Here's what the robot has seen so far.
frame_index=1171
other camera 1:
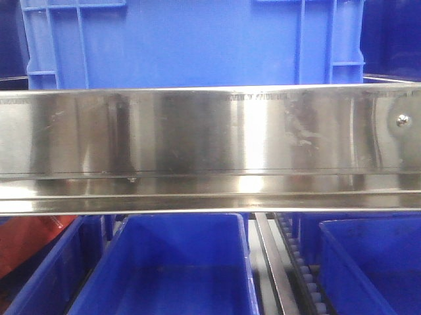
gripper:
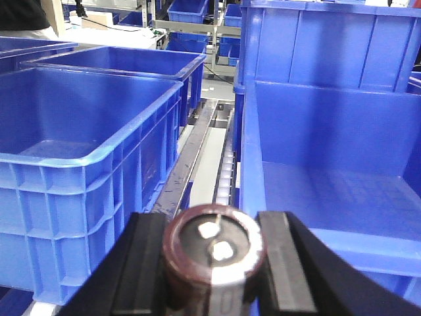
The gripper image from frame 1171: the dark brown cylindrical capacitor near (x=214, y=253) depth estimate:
3.2 inches
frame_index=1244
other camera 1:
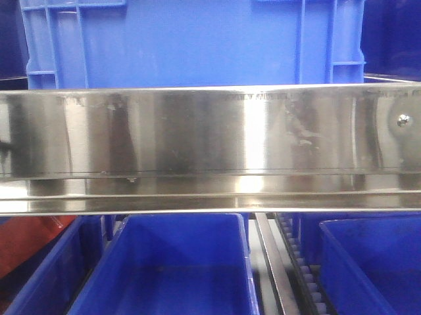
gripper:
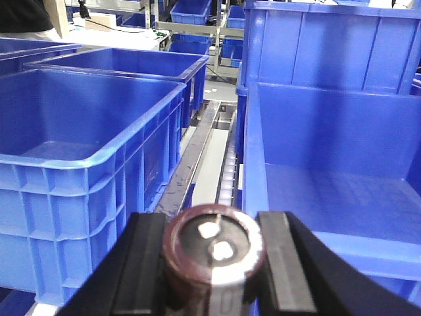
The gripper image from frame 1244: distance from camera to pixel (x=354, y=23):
23.0 inches
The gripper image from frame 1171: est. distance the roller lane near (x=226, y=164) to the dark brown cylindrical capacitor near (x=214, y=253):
25.7 inches
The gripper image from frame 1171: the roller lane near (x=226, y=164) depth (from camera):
28.9 inches
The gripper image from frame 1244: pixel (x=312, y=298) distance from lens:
2.9 inches
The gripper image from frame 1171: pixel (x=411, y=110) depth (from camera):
23.5 inches
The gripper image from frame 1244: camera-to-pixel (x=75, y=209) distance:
11.6 inches
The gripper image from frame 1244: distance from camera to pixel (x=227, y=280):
2.9 inches
